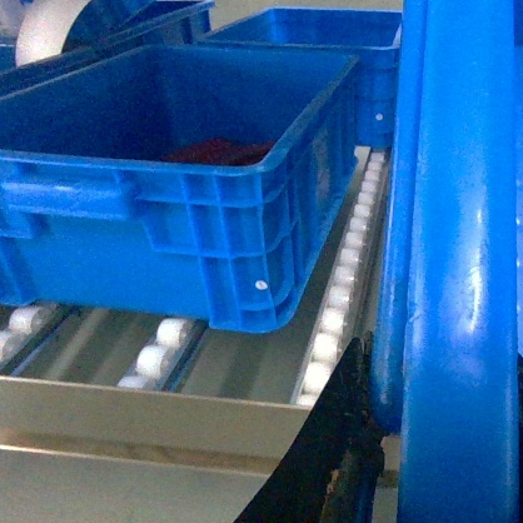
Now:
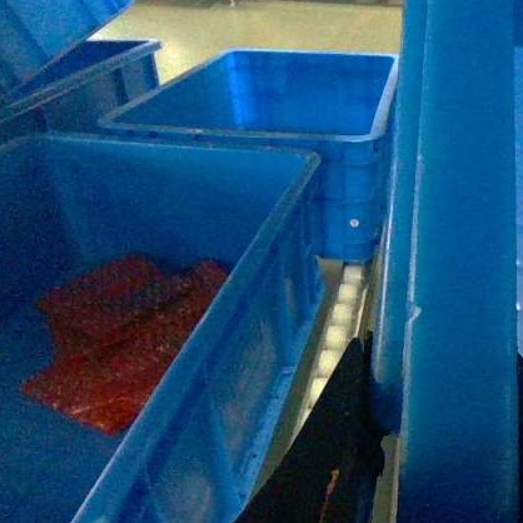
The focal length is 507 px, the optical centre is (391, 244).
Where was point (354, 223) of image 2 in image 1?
[379, 117]
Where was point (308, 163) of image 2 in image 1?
[348, 61]
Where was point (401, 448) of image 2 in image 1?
on the gripper
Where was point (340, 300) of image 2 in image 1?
[369, 170]
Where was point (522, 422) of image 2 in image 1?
on the gripper
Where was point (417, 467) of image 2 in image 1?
on the gripper
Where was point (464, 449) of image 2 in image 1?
on the gripper
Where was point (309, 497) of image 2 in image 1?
on the gripper
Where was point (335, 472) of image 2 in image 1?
on the gripper
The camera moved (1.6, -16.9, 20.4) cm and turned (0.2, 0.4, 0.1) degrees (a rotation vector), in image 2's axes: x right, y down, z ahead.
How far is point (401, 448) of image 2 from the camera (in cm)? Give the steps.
Match in image 1: it moves with the camera, so can't triangulate
Depth ~ 6.5 cm
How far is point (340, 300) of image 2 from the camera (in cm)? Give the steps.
Match in image 1: (369, 170)
Lens distortion: small
Corrected for the turn = (369, 170) rotated by (-0.2, -0.4, -0.1) degrees = (365, 172)
Shift in y = 172 - 300 = -128 px
Pixels from centre = 172 - 244 = -72 px
Depth = (focal length * move down - pixels from centre * move ahead) / shift = (507 * (-16.9) - (-72) * 20.4) / (-128) = (-8568.3 - (-1468.8)) / (-128) = -7099.5 / (-128) = 55.5 cm
